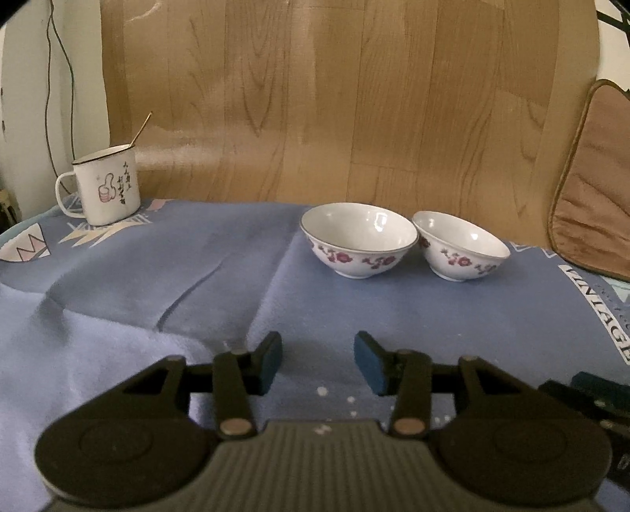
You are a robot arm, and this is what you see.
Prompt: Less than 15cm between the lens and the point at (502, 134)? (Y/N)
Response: N

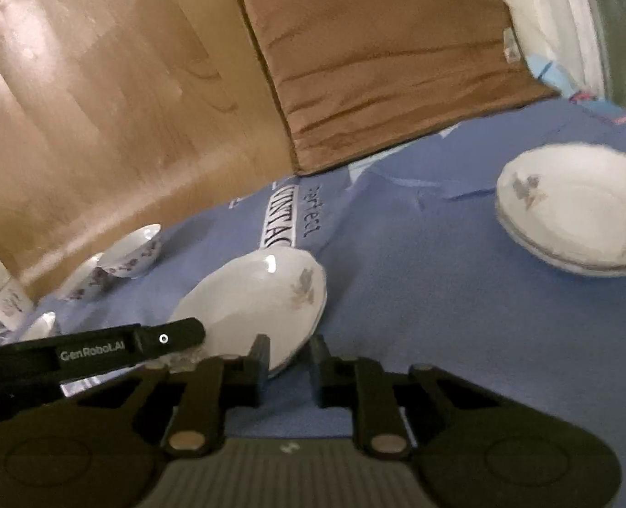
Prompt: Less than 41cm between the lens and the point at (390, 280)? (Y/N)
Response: Y

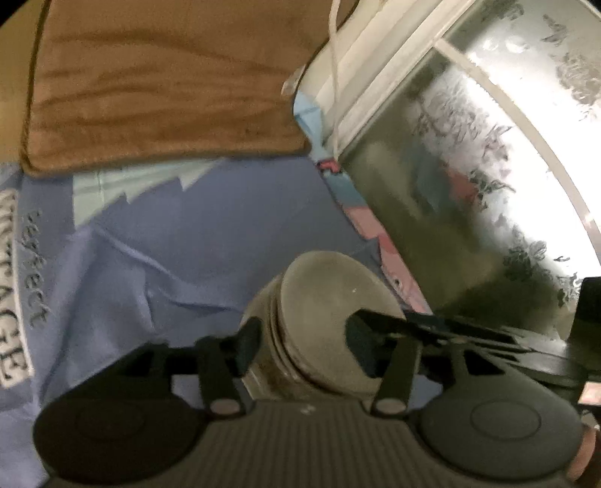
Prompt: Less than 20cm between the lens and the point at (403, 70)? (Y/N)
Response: N

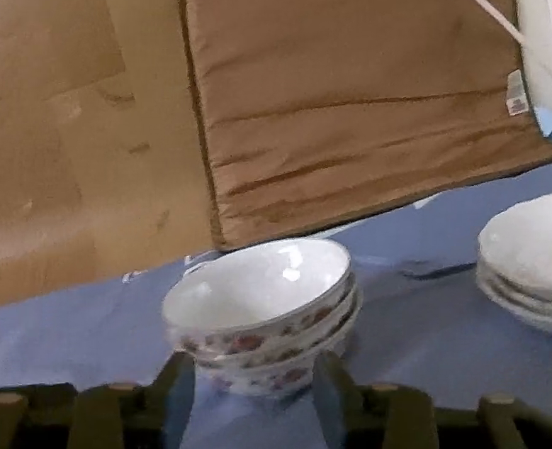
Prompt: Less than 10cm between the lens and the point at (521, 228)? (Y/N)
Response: N

